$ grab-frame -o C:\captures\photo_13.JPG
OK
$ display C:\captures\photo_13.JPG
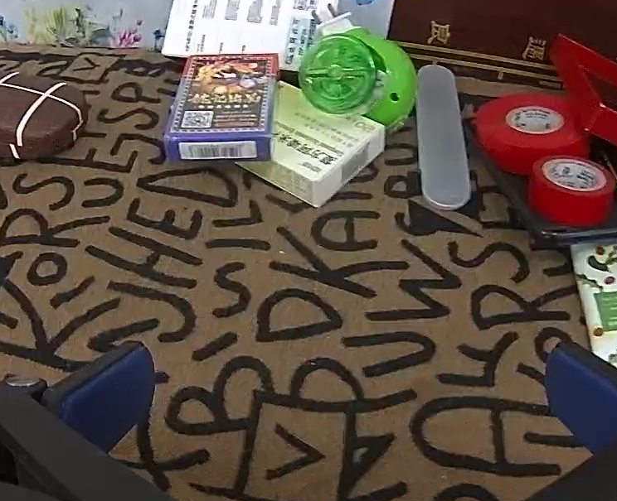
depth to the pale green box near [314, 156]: 13.1 inches
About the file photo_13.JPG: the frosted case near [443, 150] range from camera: 14.0 inches
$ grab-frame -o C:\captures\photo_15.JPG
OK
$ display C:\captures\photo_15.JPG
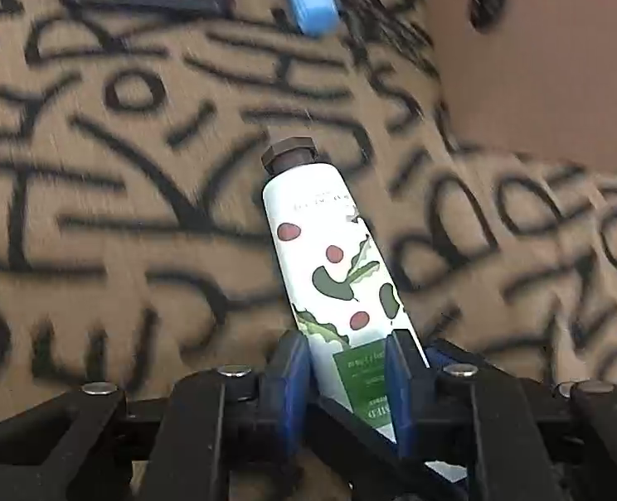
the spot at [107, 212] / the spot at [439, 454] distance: 4.6 inches
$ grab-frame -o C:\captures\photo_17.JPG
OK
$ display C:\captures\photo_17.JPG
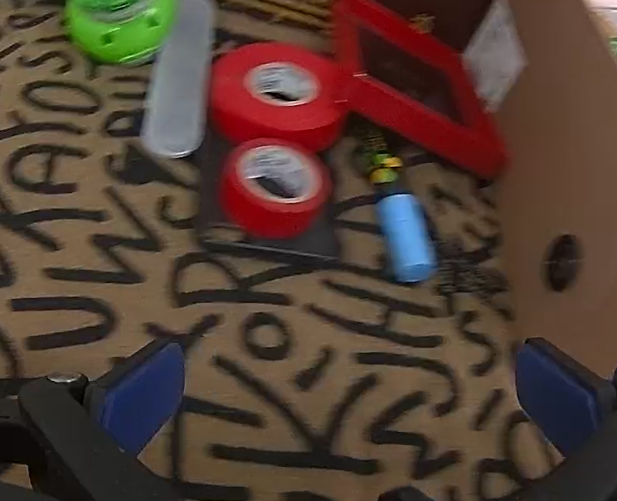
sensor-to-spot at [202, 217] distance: 10.6 inches
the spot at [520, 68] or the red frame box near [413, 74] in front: the spot at [520, 68]
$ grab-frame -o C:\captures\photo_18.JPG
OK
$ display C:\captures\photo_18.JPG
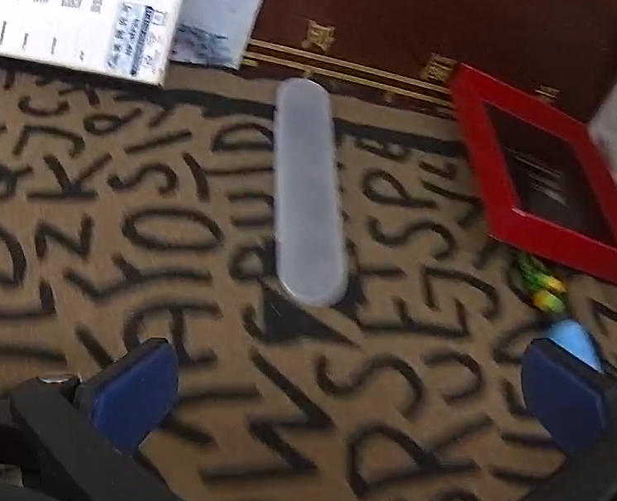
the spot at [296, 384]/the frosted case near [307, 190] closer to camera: the spot at [296, 384]
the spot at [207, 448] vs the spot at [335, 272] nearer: the spot at [207, 448]
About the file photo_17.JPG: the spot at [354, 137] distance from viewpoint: 13.1 inches
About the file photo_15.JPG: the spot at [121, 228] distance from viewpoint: 6.7 inches
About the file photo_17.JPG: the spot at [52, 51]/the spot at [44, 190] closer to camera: the spot at [44, 190]
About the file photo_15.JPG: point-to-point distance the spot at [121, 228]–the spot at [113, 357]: 1.5 inches
